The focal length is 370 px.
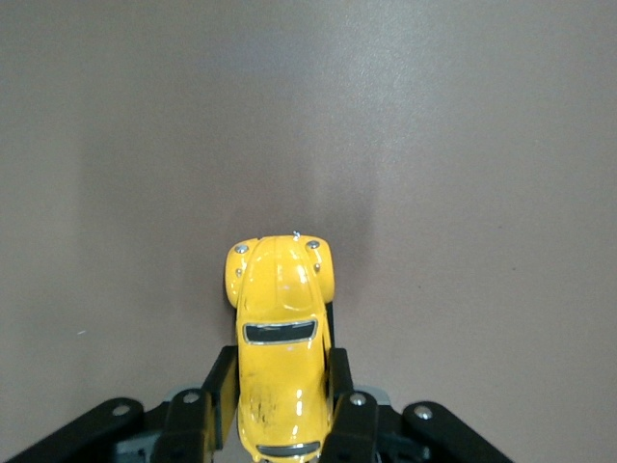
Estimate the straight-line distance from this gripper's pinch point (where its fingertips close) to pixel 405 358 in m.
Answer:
0.060

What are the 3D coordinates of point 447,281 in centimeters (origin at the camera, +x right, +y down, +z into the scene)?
(6.7, 2.4, 18.3)

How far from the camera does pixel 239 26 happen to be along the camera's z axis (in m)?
0.176

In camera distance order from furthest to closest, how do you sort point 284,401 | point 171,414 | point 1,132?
point 1,132 > point 284,401 > point 171,414

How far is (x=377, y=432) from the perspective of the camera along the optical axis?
0.105 metres

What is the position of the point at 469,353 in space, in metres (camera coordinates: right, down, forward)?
(0.079, 0.060, 0.184)

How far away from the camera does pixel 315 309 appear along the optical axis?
14.6cm

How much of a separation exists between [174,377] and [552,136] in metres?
0.220

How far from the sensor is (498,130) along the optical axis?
18.3 cm

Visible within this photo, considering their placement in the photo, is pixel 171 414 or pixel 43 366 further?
pixel 43 366

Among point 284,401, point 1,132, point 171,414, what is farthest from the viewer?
point 1,132

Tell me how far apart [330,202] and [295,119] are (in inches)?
1.69

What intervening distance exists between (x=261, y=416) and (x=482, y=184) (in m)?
0.146

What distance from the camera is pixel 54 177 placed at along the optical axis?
0.567ft

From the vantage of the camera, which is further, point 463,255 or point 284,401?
point 463,255

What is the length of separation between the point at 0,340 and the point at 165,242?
89 mm

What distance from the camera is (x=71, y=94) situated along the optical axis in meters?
0.173

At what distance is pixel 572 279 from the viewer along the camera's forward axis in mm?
186

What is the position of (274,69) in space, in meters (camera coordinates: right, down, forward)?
(-0.017, -0.078, 0.177)

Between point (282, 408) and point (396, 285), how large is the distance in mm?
79

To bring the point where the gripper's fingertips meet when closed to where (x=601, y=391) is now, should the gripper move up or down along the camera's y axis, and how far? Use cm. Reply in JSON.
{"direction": "down", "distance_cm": 2.1}

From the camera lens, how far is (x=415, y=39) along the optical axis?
18.0cm

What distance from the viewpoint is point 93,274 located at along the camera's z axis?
174 mm

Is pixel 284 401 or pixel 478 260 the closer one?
pixel 284 401

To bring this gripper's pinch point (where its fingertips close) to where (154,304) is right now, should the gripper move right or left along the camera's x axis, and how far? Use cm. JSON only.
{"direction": "left", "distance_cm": 6.3}

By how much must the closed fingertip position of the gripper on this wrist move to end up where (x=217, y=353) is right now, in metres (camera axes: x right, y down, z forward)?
(-0.034, -0.002, 0.014)

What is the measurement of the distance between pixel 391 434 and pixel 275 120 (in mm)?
138
